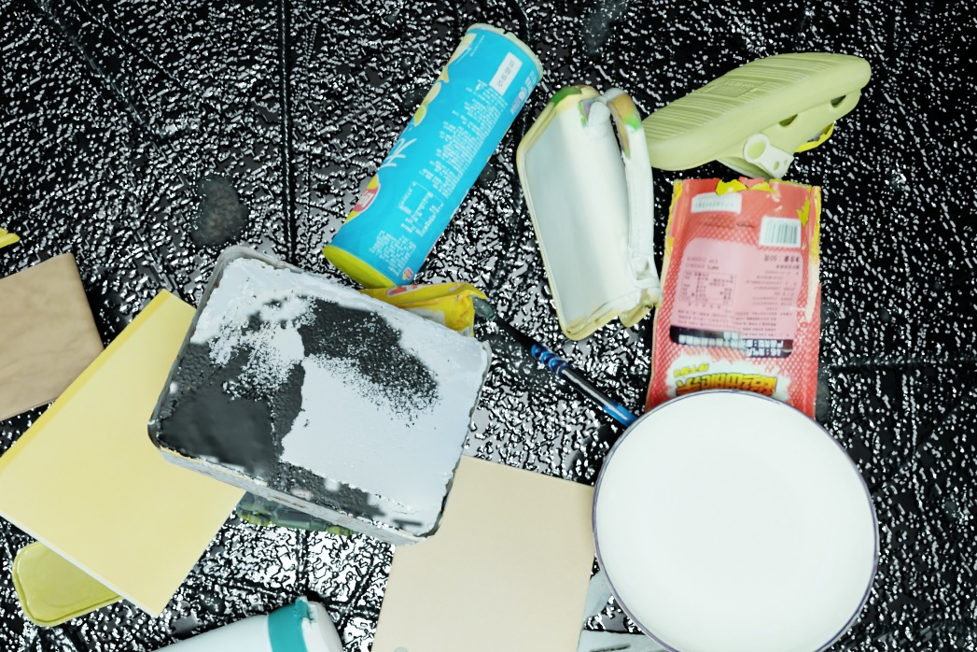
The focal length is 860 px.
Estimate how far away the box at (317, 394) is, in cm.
56.3
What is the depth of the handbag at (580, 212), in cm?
59.7
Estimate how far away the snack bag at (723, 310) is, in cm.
64.7
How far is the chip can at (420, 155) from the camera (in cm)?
65.6
